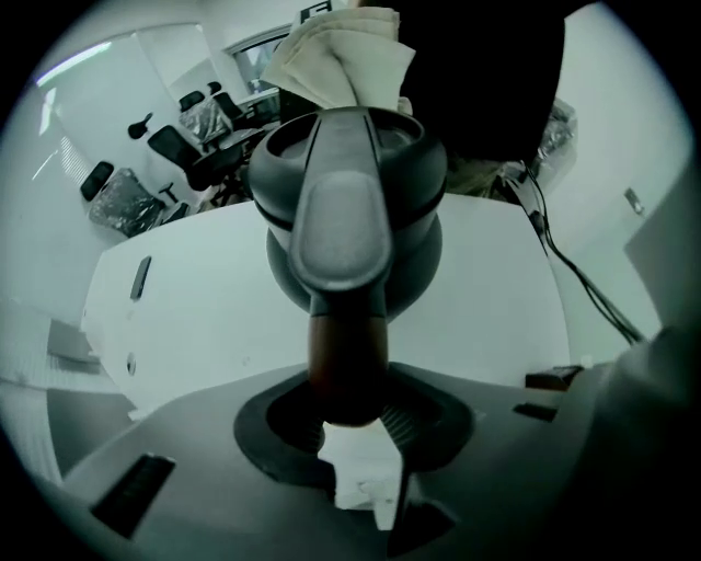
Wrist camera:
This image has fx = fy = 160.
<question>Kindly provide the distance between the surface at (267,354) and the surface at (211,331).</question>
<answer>0.130 m</answer>
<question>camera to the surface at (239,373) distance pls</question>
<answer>0.216 m</answer>
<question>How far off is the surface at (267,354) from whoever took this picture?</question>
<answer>0.228 m</answer>
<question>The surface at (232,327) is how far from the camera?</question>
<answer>0.248 m</answer>
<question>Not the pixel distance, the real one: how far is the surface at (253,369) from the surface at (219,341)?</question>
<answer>0.088 m</answer>
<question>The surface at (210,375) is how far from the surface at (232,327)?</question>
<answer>0.099 m</answer>
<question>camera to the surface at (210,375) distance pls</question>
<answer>0.214 m</answer>
